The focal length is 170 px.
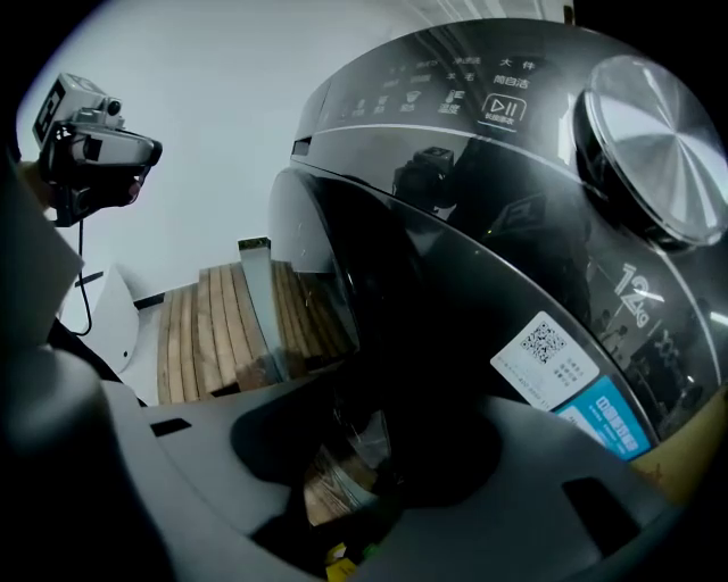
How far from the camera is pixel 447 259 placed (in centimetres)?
9.1

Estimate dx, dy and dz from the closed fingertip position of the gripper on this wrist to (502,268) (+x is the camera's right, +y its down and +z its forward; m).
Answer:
(0.061, -0.062, -0.050)

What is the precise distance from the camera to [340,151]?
127mm

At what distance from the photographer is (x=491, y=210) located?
5.5cm

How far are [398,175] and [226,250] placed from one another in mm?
1546

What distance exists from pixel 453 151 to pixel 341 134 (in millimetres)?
115

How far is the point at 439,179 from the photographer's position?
0.07 m

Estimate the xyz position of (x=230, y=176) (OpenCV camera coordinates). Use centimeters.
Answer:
(-89.4, -77.4, 84.2)

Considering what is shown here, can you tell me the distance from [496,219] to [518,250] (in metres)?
0.01

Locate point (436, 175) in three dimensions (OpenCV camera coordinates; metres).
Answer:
(0.035, -0.056, 0.070)

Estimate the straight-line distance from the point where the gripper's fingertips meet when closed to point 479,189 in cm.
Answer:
12.1

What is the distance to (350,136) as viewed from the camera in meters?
0.11

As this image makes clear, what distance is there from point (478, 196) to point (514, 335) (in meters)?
0.06

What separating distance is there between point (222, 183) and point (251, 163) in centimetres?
24.2

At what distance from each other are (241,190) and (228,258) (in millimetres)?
553

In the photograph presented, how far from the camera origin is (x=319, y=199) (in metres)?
0.11

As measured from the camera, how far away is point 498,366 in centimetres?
7.4

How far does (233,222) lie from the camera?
104.4 centimetres

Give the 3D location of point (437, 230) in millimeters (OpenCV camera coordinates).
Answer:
(35, -30, 77)

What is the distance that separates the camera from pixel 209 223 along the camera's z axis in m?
0.93
